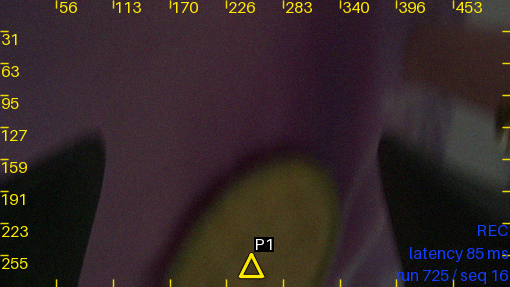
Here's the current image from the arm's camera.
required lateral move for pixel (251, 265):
Right.
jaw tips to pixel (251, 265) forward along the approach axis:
5 centimetres.
